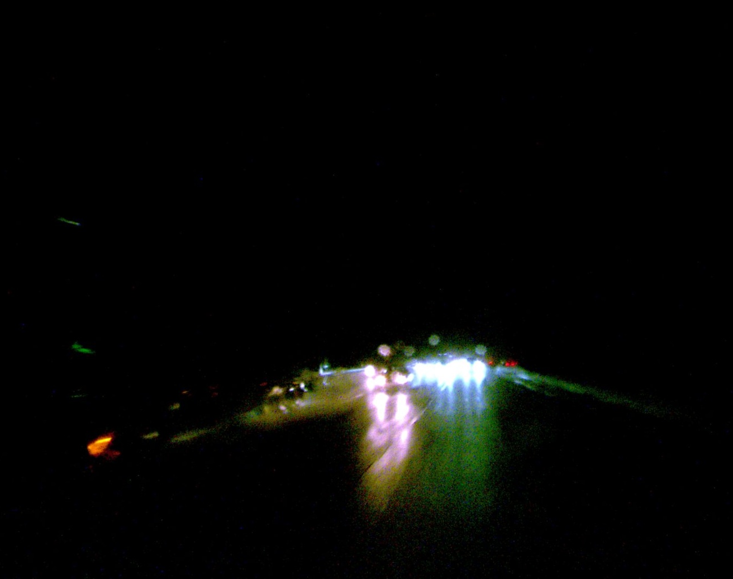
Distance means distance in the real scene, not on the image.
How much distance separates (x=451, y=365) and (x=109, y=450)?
2321 inches

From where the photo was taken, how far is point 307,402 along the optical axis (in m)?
19.4

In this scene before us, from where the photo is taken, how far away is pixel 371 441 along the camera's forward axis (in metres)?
10.7

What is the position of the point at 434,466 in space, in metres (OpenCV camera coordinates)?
(1.05, 2.75, 7.66)

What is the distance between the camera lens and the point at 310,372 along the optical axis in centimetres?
2010

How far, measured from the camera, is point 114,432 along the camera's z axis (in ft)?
31.1

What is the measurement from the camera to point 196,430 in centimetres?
1253

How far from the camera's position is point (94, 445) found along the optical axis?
29.3 ft

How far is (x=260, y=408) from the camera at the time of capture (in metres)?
15.5

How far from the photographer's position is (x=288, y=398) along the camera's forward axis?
59.0 feet

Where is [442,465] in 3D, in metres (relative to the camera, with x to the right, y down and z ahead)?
(1.18, 2.74, 7.70)

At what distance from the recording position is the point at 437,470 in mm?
7247

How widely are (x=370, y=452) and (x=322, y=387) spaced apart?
41.0 ft

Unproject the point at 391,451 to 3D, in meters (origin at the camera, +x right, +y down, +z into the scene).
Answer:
(0.45, 2.97, 9.21)
